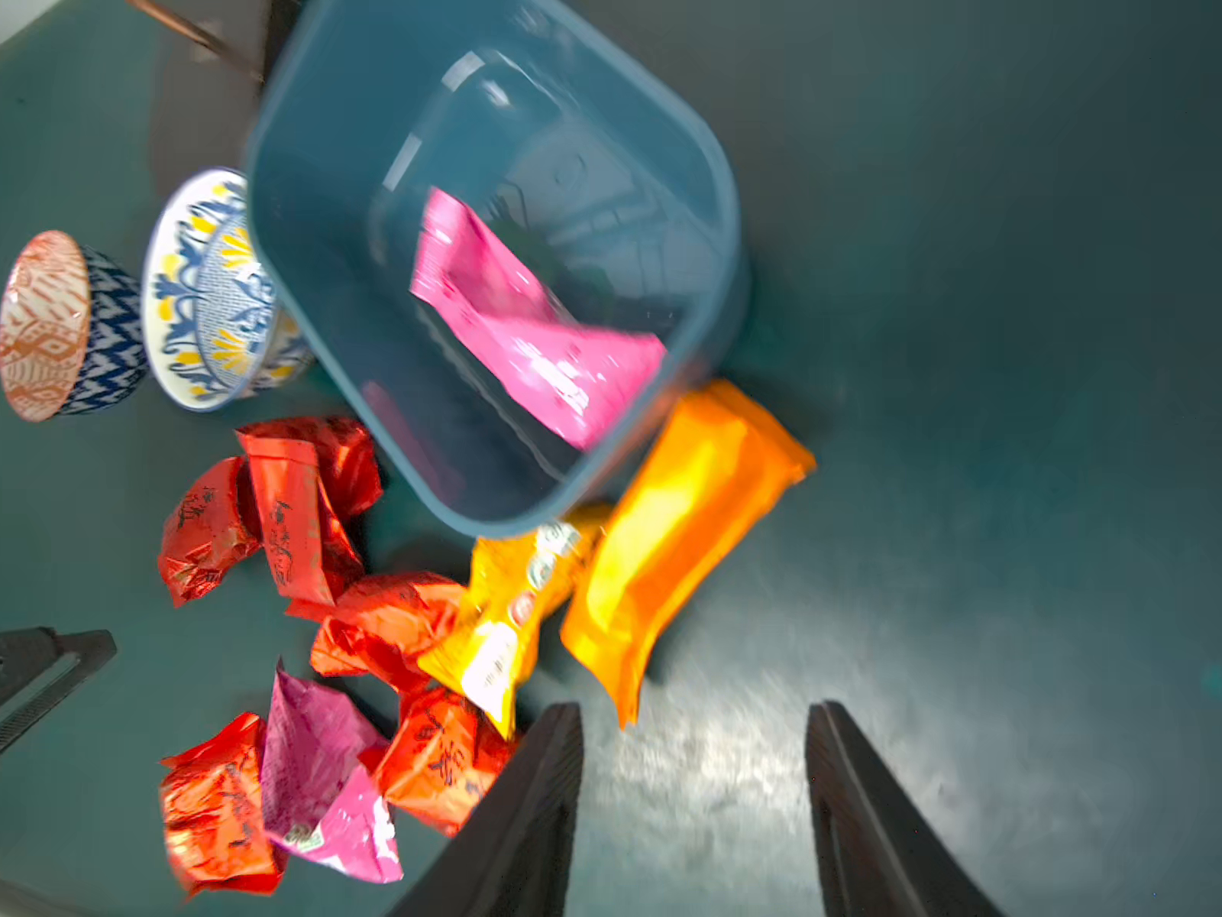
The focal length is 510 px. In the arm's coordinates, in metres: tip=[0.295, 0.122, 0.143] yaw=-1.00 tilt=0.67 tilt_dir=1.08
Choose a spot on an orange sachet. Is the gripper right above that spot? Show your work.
Orange sachet: pixel (725, 460)
Spot straight below the gripper: (781, 613)
Gap right in the picture ≈ -0.015 m
Gap up in the picture ≈ 0.060 m
Picture right, in the arm's axes = (cos(yaw), sin(yaw)) = (cos(-1.00), sin(-1.00)) = (0.540, -0.841)
Picture up, in the arm's axes = (-sin(yaw), cos(yaw)) = (0.841, 0.540)
Move = gap right × picture right + gap up × picture up = -0.015 × (0.540, -0.841) + 0.060 × (0.841, 0.540) = (0.042, 0.045) m
Target = tip + move = (0.295, 0.122) + (0.042, 0.045) = (0.337, 0.167) m
Distance to move = √(0.042² + 0.045²) = 0.062 m
Lined up (within 0.02 m)? 0.062 ≥ 0.02, so no
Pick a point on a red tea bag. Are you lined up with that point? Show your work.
Red tea bag: pixel (211, 529)
Spot straight below the gripper: (781, 613)
Gap right in the picture ≈ -0.361 m
Gap up in the picture ≈ 0.026 m
Picture right, in the arm's axes = (cos(yaw), sin(yaw)) = (cos(-1.00), sin(-1.00)) = (0.540, -0.841)
Picture up, in the arm's axes = (-sin(yaw), cos(yaw)) = (0.841, 0.540)
Move = gap right × picture right + gap up × picture up = -0.361 × (0.540, -0.841) + 0.026 × (0.841, 0.540) = (-0.173, 0.318) m
Target = tip + move = (0.295, 0.122) + (-0.173, 0.318) = (0.122, 0.440) m
Distance to move = √((-0.173)² + 0.318²) = 0.362 m
Lined up (within 0.02 m)? 0.362 ≥ 0.02, so no
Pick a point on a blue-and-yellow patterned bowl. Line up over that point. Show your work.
Blue-and-yellow patterned bowl: pixel (227, 348)
Spot straight below the gripper: (781, 613)
Gap right in the picture ≈ -0.327 m
Gap up in the picture ≈ 0.131 m
Picture right, in the arm's axes = (cos(yaw), sin(yaw)) = (cos(-1.00), sin(-1.00)) = (0.540, -0.841)
Picture up, in the arm's axes = (-sin(yaw), cos(yaw)) = (0.841, 0.540)
Move = gap right × picture right + gap up × picture up = -0.327 × (0.540, -0.841) + 0.131 × (0.841, 0.540) = (-0.066, 0.346) m
Target = tip + move = (0.295, 0.122) + (-0.066, 0.346) = (0.229, 0.468) m
Distance to move = √((-0.066)² + 0.346²) = 0.352 m
Lined up before the move (within 0.02 m)? 0.352 ≥ 0.02, so no
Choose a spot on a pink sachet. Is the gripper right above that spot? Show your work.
Pink sachet: pixel (328, 819)
Spot straight below the gripper: (781, 613)
Gap right in the picture ≈ -0.222 m
Gap up in the picture ≈ -0.105 m
Picture right, in the arm's axes = (cos(yaw), sin(yaw)) = (cos(-1.00), sin(-1.00)) = (0.540, -0.841)
Picture up, in the arm's axes = (-sin(yaw), cos(yaw)) = (0.841, 0.540)
Move = gap right × picture right + gap up × picture up = -0.222 × (0.540, -0.841) + (-0.105) × (0.841, 0.540) = (-0.208, 0.130) m
Target = tip + move = (0.295, 0.122) + (-0.208, 0.130) = (0.087, 0.252) m
Distance to move = √((-0.208)² + 0.130²) = 0.245 m
Lined up (within 0.02 m)? 0.245 ≥ 0.02, so no
